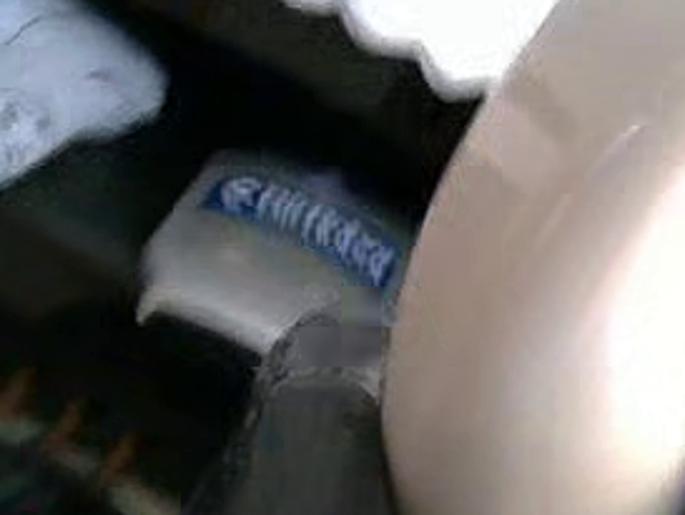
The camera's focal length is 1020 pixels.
> What's the z-distance of point [633, 483] from the camera?
6.2cm
> Check: point [174, 104] nearer than 200cm to camera? Return a boolean.
True
> Let me know the depth of point [262, 199].
72.3cm
> what depth is point [367, 212] at
76.0cm
> What's the distance from my viewpoint to point [475, 146]?
6.3cm
